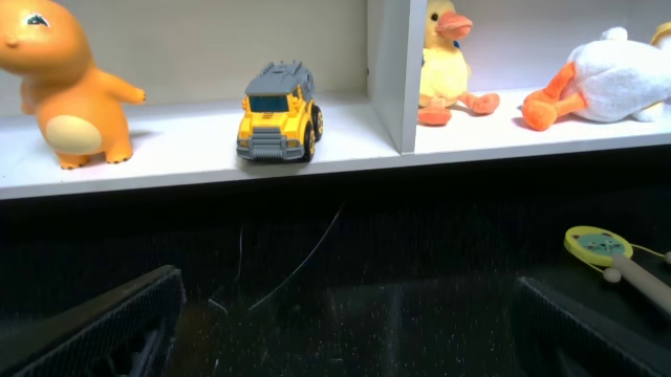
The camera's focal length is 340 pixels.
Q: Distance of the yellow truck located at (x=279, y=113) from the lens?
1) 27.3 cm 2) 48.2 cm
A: 1
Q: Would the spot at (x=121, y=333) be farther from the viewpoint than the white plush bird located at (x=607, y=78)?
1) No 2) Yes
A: 1
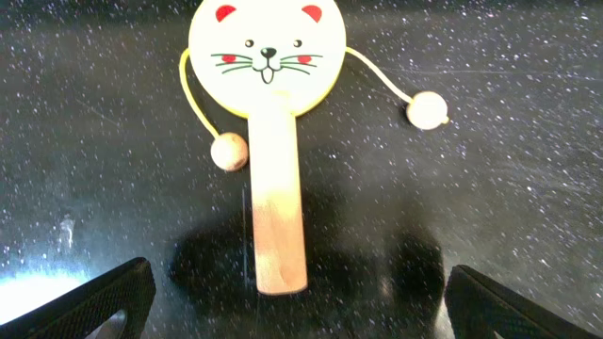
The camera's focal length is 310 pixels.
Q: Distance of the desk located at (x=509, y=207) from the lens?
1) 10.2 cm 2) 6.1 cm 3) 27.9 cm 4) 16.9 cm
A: 1
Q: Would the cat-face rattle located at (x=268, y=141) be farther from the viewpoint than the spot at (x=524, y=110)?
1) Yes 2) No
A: 2
